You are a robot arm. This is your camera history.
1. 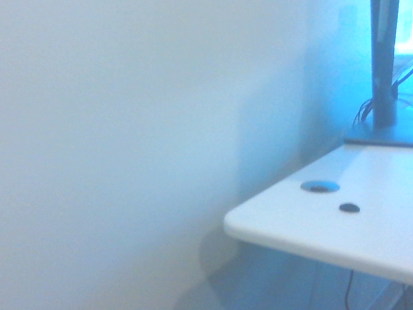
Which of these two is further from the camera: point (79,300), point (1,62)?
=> point (79,300)
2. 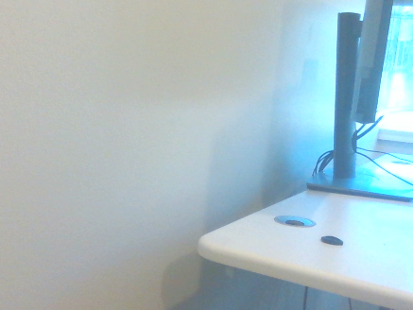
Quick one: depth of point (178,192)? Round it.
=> 33 inches
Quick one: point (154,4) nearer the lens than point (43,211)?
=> no
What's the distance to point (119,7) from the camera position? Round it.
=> 25 inches
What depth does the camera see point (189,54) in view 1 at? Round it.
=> 33 inches
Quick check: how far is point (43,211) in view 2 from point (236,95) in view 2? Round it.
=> 18 inches
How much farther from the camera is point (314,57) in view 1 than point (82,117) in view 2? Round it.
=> 22 inches
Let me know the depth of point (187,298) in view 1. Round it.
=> 37 inches
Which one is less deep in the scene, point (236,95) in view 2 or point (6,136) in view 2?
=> point (6,136) in view 2
